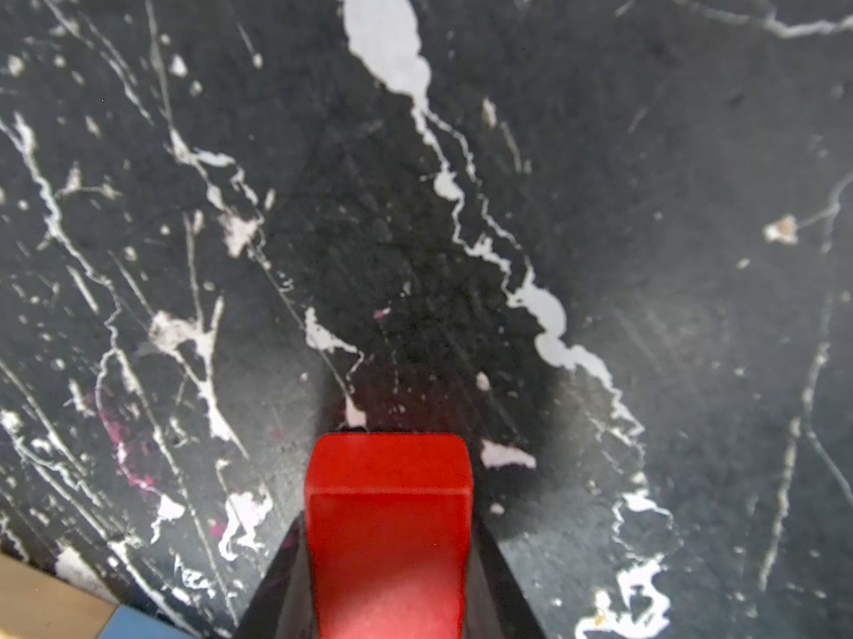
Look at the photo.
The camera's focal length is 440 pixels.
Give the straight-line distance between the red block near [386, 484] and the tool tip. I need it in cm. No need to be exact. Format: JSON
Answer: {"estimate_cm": 3}
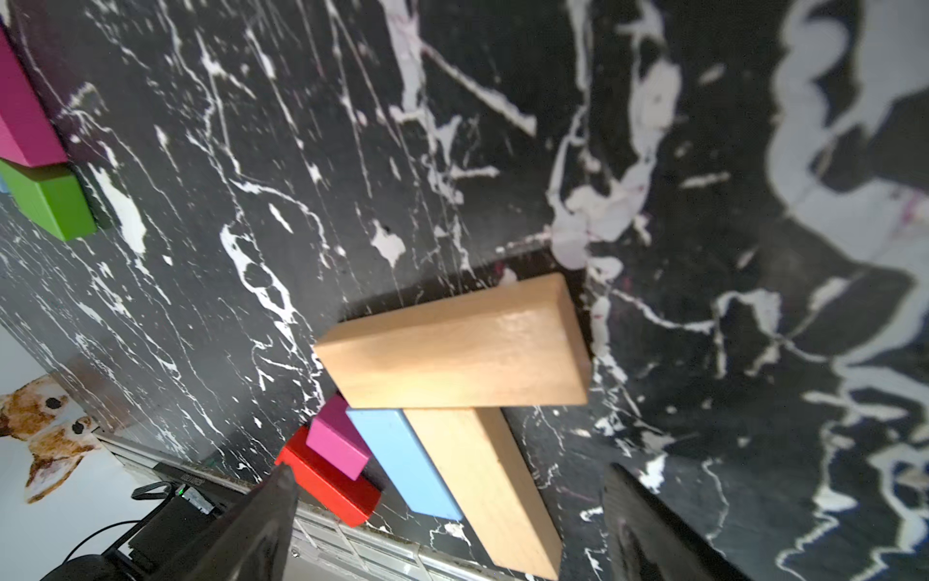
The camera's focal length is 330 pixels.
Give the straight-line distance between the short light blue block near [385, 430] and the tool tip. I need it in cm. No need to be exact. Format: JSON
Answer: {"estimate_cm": 4}
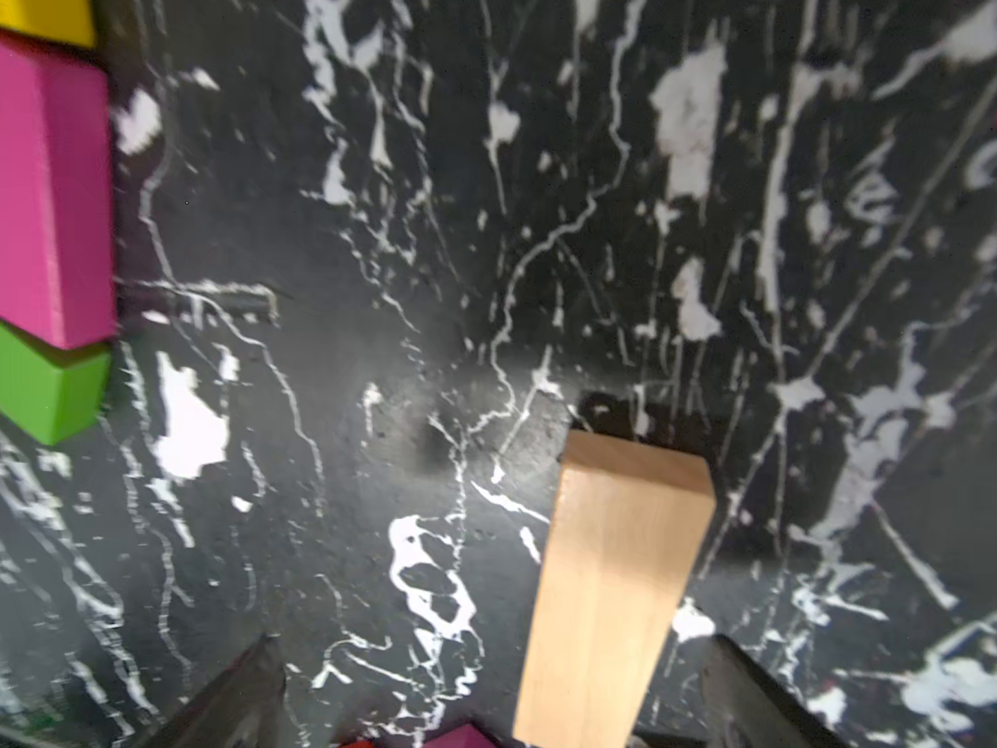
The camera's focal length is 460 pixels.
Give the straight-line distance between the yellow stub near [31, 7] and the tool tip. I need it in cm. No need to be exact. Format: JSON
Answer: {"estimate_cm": 15}
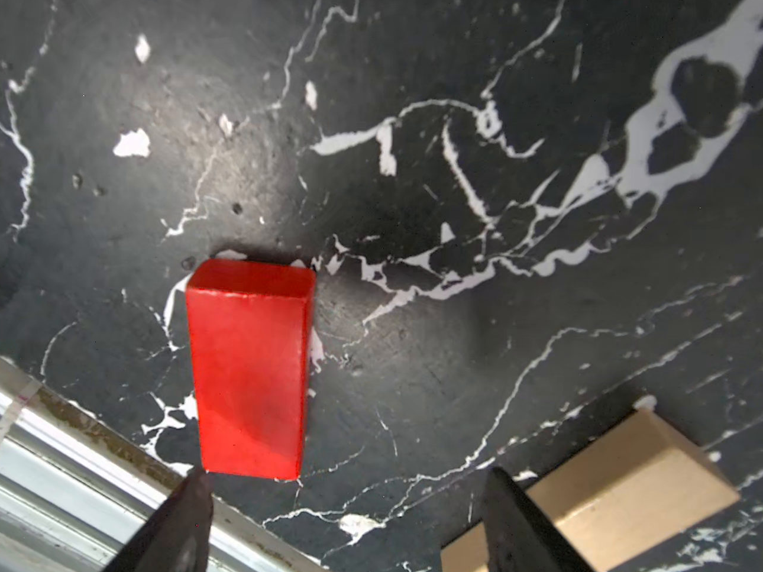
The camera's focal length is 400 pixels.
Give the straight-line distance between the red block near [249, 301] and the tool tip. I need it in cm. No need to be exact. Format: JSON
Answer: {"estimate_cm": 5}
